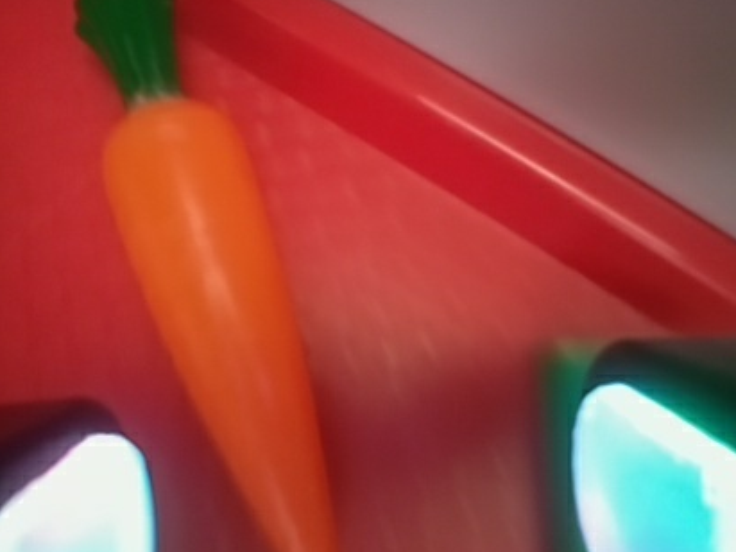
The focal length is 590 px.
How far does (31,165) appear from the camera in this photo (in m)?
0.127

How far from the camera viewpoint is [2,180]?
0.126 m

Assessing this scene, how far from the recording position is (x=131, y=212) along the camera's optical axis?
0.111 m

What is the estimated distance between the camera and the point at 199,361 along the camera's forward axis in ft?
0.349

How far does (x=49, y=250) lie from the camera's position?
0.406 feet

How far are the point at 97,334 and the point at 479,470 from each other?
3.19 inches

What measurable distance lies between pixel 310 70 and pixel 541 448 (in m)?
0.091

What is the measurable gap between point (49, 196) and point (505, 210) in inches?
3.89

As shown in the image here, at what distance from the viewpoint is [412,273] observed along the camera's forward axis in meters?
0.124

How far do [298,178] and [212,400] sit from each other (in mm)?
49

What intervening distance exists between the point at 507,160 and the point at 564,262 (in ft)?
0.083

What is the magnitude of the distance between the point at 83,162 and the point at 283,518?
0.086m

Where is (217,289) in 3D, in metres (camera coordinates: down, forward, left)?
(0.002, 0.106, 0.027)

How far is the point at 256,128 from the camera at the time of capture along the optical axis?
129 millimetres

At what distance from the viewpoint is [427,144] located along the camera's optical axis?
4.86 inches

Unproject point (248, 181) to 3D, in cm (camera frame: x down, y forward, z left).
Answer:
(-1.8, 11.4, 2.3)

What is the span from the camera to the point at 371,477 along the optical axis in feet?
0.380

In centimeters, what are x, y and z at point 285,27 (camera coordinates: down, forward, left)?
(-5.3, 12.2, 1.8)
